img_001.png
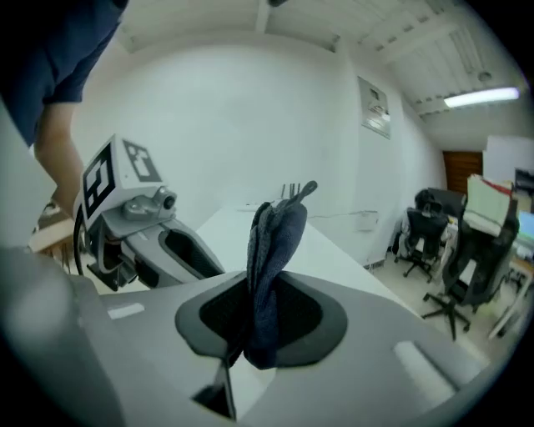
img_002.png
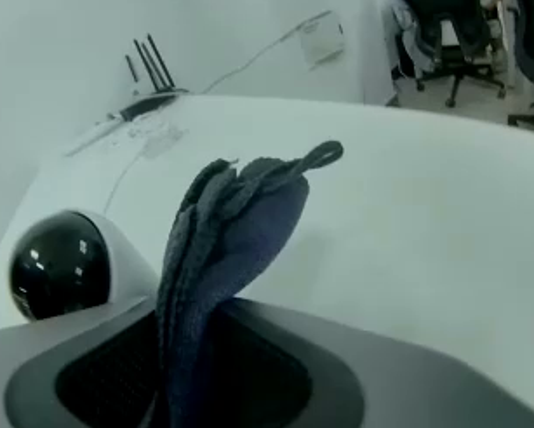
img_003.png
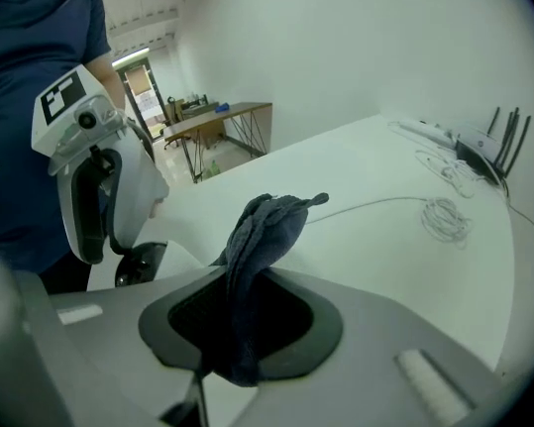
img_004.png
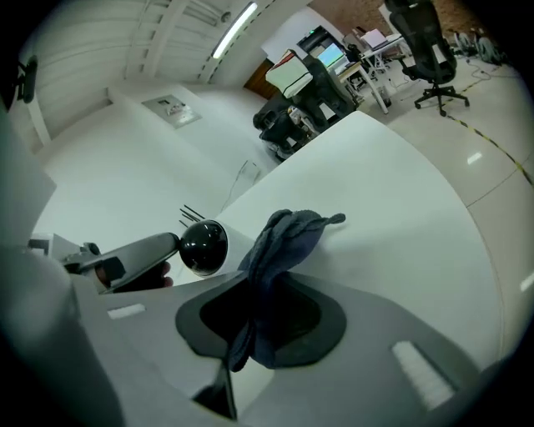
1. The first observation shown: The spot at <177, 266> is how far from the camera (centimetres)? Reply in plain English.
Its depth is about 9.4 cm.
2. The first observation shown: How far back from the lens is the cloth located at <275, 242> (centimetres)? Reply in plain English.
Looks like 9.5 cm.
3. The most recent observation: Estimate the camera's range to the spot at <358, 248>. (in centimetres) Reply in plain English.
It's about 9.4 cm away.
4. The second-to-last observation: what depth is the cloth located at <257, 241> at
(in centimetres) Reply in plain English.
Close to 9.6 cm.
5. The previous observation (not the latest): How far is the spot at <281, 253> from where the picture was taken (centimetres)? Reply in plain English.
That's 10.5 cm.
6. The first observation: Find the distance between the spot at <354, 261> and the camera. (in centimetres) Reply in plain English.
The depth is 35.8 cm.
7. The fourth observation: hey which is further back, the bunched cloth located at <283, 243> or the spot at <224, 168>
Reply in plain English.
I'd go with the spot at <224, 168>.
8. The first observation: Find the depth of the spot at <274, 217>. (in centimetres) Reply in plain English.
10.3 cm.
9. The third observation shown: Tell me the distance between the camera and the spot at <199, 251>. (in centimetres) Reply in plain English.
Maybe 21.1 cm.
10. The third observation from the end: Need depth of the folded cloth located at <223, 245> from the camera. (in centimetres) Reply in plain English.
I'd estimate 10.0 cm.
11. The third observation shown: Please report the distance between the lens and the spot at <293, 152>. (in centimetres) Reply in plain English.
Depth: 37.9 cm.
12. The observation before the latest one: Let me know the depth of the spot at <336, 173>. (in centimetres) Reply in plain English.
Looks like 30.3 cm.
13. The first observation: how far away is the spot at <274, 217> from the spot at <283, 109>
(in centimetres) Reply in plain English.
approx 119.5 cm
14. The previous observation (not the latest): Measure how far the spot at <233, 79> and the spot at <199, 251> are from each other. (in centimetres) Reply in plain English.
Approximately 201.0 cm.
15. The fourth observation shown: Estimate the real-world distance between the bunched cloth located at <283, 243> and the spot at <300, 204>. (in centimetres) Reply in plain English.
They're about 11.5 cm apart.
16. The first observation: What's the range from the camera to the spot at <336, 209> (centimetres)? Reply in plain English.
I'd say 102.1 cm.
